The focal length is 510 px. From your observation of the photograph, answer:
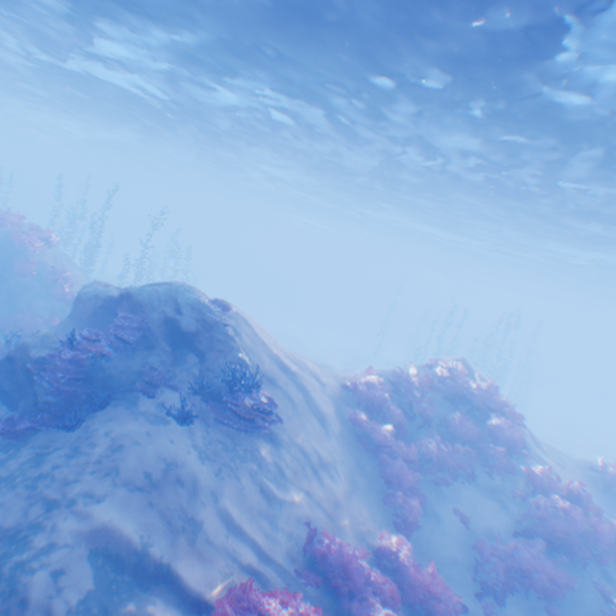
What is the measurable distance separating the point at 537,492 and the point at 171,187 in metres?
67.1

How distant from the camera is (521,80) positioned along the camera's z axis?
14238 millimetres

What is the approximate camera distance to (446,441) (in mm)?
16384

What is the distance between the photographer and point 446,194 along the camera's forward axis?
30.2 meters

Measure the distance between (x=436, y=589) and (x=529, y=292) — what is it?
6983 cm

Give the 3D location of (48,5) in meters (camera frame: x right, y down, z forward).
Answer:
(-9.56, -11.15, 16.39)

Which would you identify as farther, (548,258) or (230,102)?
(548,258)

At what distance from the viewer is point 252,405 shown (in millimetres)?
10702

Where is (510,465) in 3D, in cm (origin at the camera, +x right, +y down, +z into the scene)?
(550, 431, 1613)

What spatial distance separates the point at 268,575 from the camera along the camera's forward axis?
30.4 feet

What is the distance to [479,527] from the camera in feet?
47.6

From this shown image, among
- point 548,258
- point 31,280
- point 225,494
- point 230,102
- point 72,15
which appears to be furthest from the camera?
point 548,258

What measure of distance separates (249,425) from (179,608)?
3.81 metres

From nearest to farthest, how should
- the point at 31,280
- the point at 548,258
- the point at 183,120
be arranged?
the point at 31,280
the point at 183,120
the point at 548,258

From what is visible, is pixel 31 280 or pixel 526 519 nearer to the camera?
pixel 526 519

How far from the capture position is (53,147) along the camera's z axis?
6415 centimetres

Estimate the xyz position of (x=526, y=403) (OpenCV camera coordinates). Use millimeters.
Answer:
(20227, 8678, 54280)

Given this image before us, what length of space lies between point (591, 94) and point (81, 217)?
34829 millimetres

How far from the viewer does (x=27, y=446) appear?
30.6ft

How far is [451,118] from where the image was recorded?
59.8 ft

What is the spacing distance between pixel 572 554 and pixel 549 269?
38.3 metres

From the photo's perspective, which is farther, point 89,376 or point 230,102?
point 230,102

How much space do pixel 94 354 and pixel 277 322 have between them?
4670 cm
